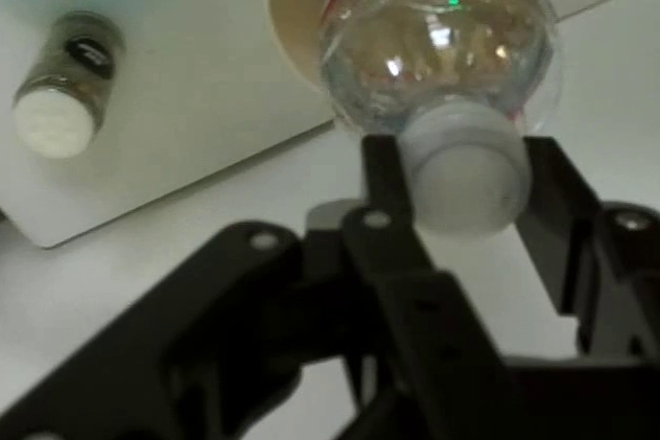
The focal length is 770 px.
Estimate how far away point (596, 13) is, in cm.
44.3
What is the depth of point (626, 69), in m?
0.40
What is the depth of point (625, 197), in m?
0.34
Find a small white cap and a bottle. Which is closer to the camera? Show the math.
Small white cap: at (53, 118), depth ≈ 37.2 cm
Bottle: at (439, 29), depth ≈ 18.6 cm
Compare the depths: 18.6 < 37.2
Closer to the camera: bottle
